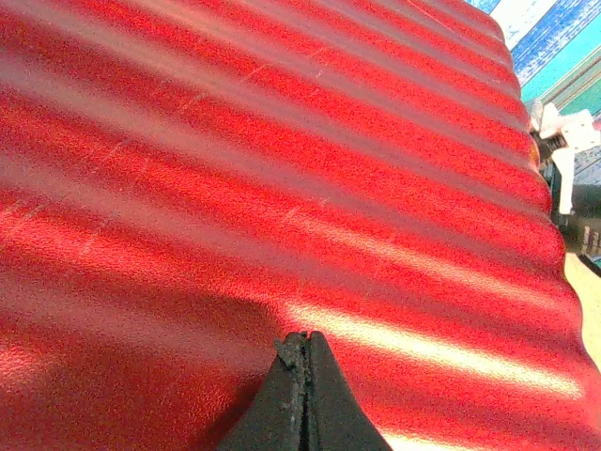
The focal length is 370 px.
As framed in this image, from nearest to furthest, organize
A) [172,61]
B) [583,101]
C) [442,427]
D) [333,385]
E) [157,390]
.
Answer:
[333,385]
[157,390]
[442,427]
[172,61]
[583,101]

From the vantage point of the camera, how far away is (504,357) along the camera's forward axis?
0.13m

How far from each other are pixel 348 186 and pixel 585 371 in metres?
0.12

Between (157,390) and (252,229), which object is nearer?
(157,390)

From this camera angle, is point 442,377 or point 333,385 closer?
point 333,385

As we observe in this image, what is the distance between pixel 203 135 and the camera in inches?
4.83

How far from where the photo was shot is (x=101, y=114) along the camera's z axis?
0.11 metres

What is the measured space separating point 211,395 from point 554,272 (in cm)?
15.3

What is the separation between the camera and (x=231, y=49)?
0.15 metres

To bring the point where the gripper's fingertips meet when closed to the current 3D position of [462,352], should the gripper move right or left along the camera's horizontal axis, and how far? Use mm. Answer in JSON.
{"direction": "right", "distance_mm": 54}

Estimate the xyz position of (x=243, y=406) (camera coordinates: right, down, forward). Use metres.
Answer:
(-0.015, 0.045, 0.091)

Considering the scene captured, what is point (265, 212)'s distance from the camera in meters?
0.12

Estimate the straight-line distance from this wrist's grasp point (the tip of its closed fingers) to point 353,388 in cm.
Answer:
2.1

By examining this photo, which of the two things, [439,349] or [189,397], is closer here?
[189,397]

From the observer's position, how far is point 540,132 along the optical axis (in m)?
0.25

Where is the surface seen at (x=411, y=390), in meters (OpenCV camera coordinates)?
(0.033, 0.050, 0.110)

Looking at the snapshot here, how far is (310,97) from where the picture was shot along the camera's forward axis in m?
0.15

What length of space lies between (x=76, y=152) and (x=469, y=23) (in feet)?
0.86

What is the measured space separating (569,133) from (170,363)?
0.28 meters

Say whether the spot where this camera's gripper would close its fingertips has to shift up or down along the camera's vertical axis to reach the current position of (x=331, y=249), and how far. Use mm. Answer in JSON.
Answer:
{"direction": "up", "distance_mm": 25}

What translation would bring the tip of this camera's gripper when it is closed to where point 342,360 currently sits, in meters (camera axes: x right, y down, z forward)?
(0.011, 0.006, 0.011)

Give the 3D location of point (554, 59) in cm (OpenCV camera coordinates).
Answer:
(46.2, -30.5, 66.4)

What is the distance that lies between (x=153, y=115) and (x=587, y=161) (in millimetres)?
821

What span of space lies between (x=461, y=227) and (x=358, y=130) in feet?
0.19

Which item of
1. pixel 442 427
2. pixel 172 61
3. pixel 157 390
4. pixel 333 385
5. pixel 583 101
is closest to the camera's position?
pixel 333 385

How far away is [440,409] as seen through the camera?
111 millimetres

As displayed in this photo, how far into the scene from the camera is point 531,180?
0.18 metres
